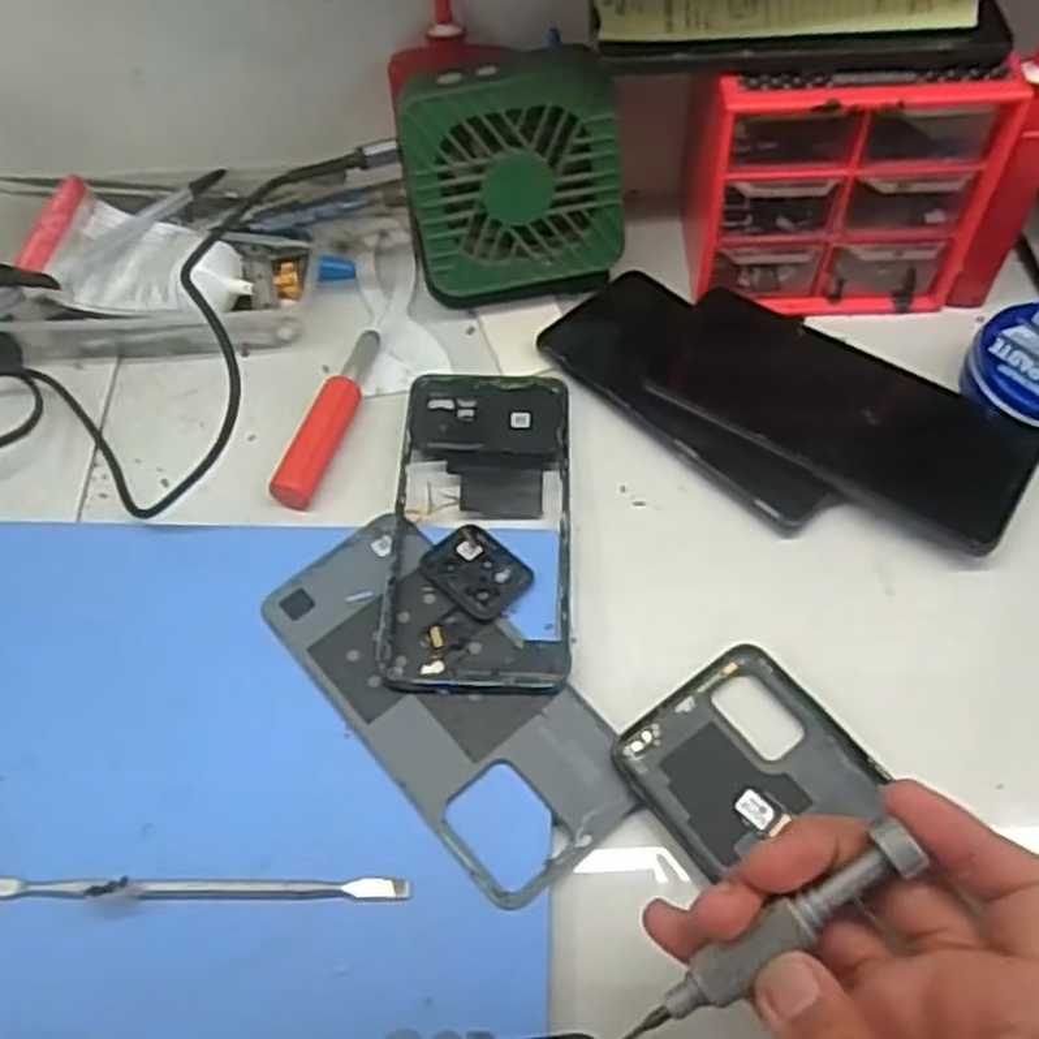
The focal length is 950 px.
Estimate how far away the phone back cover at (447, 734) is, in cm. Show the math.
Edge pixels: (334, 547), (584, 857)
True size across the line of sight ≈ 15.4 cm
Size in pixels = √((584 - 334)² + (857 - 547)²) = 398 px
Distance = focal length · true size / size in pixels = 950 · 15.4 / 398 = 36.8 cm
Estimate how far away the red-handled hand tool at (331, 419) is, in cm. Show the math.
Edge pixels: (373, 329), (283, 506)
True size across the line of sight ≈ 9.4 cm
Size in pixels = √((373 - 283)² + (506 - 329)²) = 199 px
Distance = focal length · true size / size in pixels = 950 · 9.4 / 199 = 44.9 cm
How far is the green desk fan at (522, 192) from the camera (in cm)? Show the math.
Edge pixels: (498, 58), (537, 296)
True size across the line of sight ≈ 11.6 cm
Size in pixels = √((537 - 498)² + (296 - 58)²) = 241 px
Distance = focal length · true size / size in pixels = 950 · 11.6 / 241 = 45.7 cm
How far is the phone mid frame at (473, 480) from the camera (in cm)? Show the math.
Edge pixels: (473, 375), (473, 693)
True size across the line of sight ≈ 13.8 cm
Size in pixels = 693 - 375 = 318 px
Distance = focal length · true size / size in pixels = 950 · 13.8 / 318 = 41.2 cm
